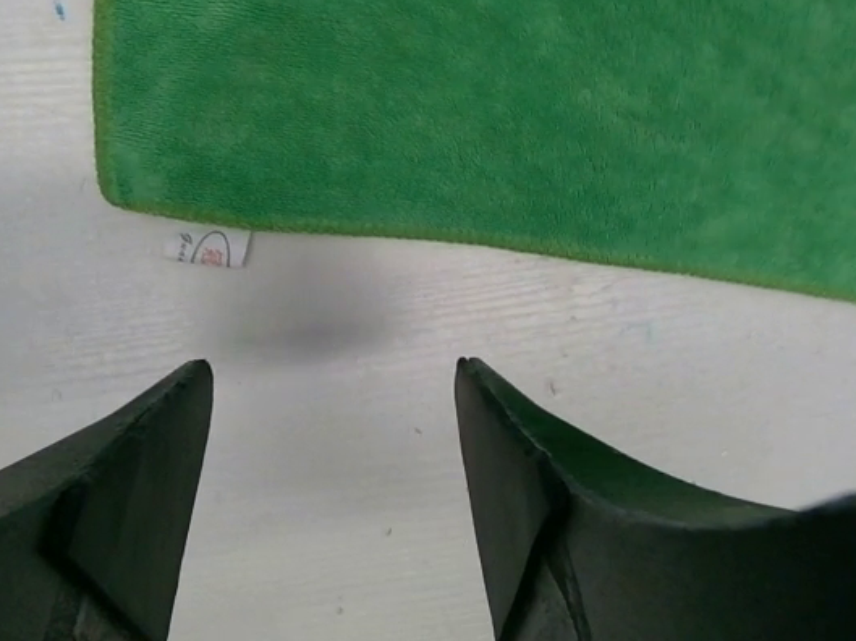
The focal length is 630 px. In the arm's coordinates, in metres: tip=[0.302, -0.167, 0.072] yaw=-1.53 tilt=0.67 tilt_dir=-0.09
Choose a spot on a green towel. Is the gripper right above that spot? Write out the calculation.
Green towel: at (597, 65)
Where the gripper would land: (324, 304)
Gap right in the picture ≈ 0.088 m
Gap up in the picture ≈ 0.076 m
Picture right, in the arm's axes = (cos(yaw), sin(yaw)) = (cos(-1.53), sin(-1.53)) = (0.041, -0.999)
Picture up, in the arm's axes = (-sin(yaw), cos(yaw)) = (0.999, 0.041)
Move = gap right × picture right + gap up × picture up = 0.088 × (0.041, -0.999) + 0.076 × (0.999, 0.041) = (0.080, -0.085) m
Goal = tip + move = (0.302, -0.167) + (0.080, -0.085) = (0.382, -0.252) m
Distance to move = √(0.080² + (-0.085)²) = 0.117 m
Lined up (within 0.02 m)? 0.117 ≥ 0.02, so no
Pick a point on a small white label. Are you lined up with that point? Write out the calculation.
Small white label: at (217, 246)
Where the gripper would land: (324, 304)
Gap right in the picture ≈ -0.034 m
Gap up in the picture ≈ 0.019 m
Picture right, in the arm's axes = (cos(yaw), sin(yaw)) = (cos(-1.53), sin(-1.53)) = (0.041, -0.999)
Picture up, in the arm's axes = (-sin(yaw), cos(yaw)) = (0.999, 0.041)
Move = gap right × picture right + gap up × picture up = -0.034 × (0.041, -0.999) + 0.019 × (0.999, 0.041) = (0.018, 0.035) m
Goal = tip + move = (0.302, -0.167) + (0.018, 0.035) = (0.320, -0.132) m
Distance to move = √(0.018² + 0.035²) = 0.039 m
Lined up (within 0.02 m)? 0.039 ≥ 0.02, so no
